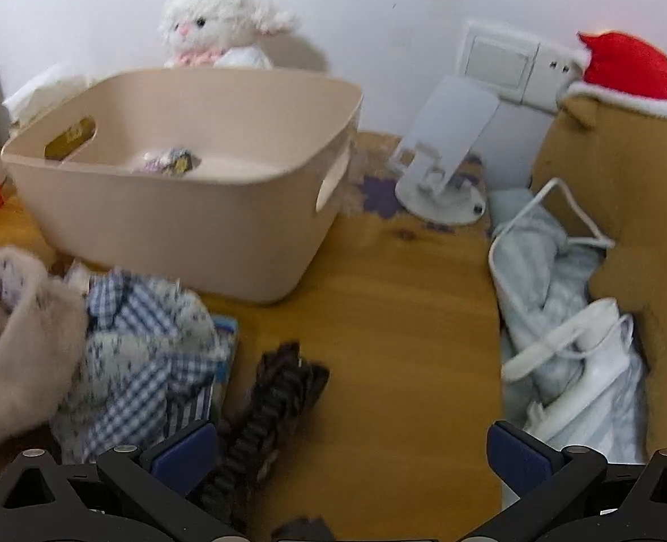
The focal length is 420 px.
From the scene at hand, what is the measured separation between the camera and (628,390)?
31.9 cm

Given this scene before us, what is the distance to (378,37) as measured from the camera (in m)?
0.461

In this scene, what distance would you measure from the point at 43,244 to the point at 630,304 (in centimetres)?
57.8

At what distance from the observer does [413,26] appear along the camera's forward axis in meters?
0.442

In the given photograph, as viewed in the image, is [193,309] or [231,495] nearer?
[231,495]

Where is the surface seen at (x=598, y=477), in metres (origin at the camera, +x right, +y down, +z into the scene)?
(0.055, 0.041, 0.067)

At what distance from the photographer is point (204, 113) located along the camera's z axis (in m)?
0.422

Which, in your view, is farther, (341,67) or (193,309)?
(341,67)

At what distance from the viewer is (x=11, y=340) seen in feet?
0.551

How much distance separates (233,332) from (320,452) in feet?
0.319

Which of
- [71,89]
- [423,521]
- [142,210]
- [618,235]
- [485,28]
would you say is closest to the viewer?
[423,521]

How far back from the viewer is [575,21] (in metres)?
0.378

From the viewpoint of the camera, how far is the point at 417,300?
33.0 cm

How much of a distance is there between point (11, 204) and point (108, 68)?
0.849 feet

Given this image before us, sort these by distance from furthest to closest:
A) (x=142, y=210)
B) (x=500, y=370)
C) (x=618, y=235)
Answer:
(x=618, y=235), (x=500, y=370), (x=142, y=210)

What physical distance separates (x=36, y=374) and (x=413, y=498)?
0.220 metres

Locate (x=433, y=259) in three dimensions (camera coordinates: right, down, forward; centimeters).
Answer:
(8.8, -1.1, 36.7)

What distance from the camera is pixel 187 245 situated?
270 mm

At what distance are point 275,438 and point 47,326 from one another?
0.443ft

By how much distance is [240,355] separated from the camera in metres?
0.283

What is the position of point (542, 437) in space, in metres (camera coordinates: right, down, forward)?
(0.165, 0.128, 0.285)

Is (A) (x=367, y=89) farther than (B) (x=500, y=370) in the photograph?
Yes

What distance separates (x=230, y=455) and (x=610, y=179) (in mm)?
386
